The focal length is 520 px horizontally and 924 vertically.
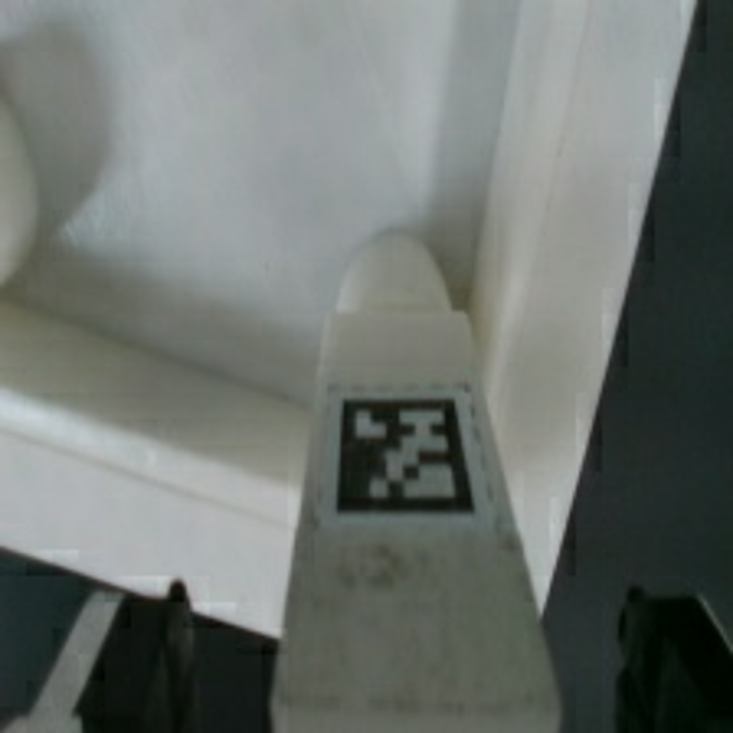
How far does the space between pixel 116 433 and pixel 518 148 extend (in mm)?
100

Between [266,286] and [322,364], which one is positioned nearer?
[322,364]

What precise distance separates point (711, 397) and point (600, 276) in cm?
6.4

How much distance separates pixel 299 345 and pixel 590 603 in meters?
0.105

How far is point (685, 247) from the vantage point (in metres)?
0.140

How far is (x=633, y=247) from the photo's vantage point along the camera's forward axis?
0.363 ft

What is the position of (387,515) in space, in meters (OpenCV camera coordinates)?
(0.002, 0.012, 0.072)

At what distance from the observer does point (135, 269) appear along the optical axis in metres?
0.141

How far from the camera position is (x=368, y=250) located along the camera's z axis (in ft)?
0.444

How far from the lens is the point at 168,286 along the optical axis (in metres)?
0.142

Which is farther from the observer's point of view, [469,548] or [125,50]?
[125,50]

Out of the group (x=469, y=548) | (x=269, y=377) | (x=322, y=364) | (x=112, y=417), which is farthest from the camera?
(x=269, y=377)

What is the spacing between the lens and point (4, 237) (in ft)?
0.411

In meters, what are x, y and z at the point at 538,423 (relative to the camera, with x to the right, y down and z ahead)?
(0.039, 0.008, 0.121)

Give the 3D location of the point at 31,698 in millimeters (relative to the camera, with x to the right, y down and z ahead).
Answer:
(-122, 68, 185)

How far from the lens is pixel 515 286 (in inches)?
4.47

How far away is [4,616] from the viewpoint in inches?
6.91

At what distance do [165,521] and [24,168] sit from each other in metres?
0.062

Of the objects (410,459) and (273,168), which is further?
(273,168)

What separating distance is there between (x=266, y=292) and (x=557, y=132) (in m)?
0.078

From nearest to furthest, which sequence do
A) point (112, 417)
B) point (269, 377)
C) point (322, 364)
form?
point (322, 364) < point (112, 417) < point (269, 377)

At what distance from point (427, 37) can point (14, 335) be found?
0.375 ft

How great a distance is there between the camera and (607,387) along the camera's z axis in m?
0.150
